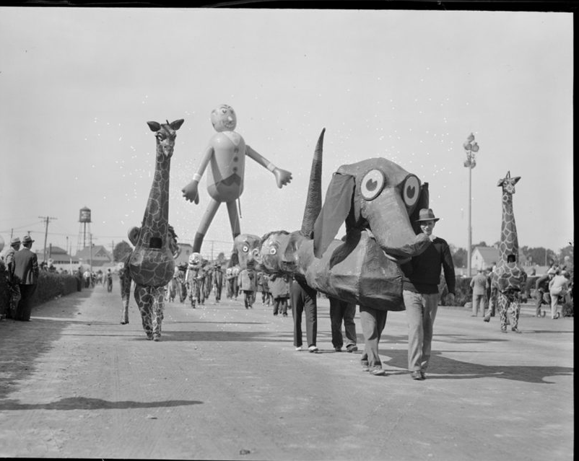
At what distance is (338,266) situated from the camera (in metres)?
8.23

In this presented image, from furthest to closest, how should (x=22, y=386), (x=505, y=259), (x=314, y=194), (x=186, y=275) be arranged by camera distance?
(x=186, y=275)
(x=505, y=259)
(x=314, y=194)
(x=22, y=386)

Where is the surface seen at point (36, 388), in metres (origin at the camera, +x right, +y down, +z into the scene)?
(-2.33, 1.46, 6.42)

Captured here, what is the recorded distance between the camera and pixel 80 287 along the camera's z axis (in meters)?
31.0

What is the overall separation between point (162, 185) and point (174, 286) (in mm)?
7621

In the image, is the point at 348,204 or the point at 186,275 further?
the point at 186,275

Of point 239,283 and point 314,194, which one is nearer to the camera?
point 314,194

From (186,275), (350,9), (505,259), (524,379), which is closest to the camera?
(350,9)

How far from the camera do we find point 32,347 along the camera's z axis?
9.22 m

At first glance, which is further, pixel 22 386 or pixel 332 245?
pixel 332 245

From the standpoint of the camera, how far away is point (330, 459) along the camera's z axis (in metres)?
4.69

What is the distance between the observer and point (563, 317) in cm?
2028

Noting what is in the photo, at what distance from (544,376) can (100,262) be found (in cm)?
1646

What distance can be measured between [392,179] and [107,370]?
3719 mm

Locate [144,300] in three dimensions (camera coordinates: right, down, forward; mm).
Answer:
(-2127, 1029, 10246)

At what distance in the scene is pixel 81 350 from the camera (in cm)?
919

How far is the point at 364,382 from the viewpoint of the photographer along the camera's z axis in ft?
23.9

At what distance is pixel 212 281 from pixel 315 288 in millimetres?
15096

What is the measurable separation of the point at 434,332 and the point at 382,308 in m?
6.39

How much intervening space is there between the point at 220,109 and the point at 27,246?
6221 mm

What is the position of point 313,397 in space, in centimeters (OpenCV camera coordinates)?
(22, 155, 647)

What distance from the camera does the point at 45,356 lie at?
8397 mm

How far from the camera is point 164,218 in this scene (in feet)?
33.5
